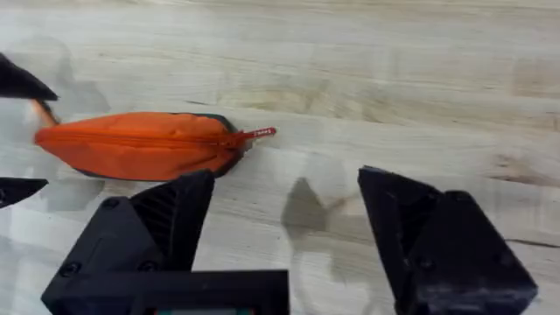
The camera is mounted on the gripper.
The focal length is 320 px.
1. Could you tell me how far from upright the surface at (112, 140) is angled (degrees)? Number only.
74
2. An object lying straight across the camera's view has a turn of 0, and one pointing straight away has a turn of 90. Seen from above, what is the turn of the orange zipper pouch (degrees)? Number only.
7
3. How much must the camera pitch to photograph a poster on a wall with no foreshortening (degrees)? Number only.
74
